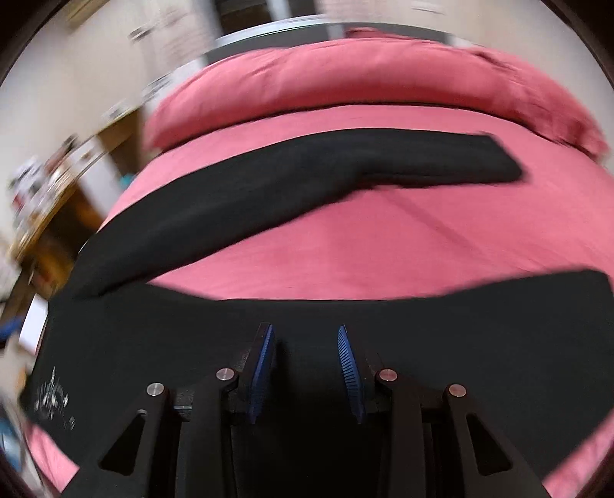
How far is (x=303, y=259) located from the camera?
19.9 cm

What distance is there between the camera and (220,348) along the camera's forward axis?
0.148 metres

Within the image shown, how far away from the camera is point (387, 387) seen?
7.0cm

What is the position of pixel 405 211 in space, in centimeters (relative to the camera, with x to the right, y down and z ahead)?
(9.6, -5.5, 20.9)

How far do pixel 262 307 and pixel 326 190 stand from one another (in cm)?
12.9

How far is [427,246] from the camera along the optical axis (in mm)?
182

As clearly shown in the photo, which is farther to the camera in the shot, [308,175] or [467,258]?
[308,175]

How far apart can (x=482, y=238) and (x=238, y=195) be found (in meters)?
0.244

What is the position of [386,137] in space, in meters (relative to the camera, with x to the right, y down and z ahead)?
(0.108, -0.175, 0.269)

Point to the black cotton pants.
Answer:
[301, 351]

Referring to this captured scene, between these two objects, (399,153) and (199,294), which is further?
(399,153)

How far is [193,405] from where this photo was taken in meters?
0.061

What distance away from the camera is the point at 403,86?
15.92 inches

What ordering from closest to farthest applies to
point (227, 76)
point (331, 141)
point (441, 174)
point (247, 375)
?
1. point (247, 375)
2. point (441, 174)
3. point (331, 141)
4. point (227, 76)

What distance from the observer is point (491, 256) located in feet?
0.532

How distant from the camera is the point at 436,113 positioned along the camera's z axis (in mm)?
386

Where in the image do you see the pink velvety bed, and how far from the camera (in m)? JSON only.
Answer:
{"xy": [365, 249], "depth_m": 0.194}

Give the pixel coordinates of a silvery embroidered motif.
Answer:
(54,400)

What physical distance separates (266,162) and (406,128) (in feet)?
0.881

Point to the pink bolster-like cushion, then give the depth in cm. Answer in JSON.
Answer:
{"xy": [365, 77], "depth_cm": 40.1}
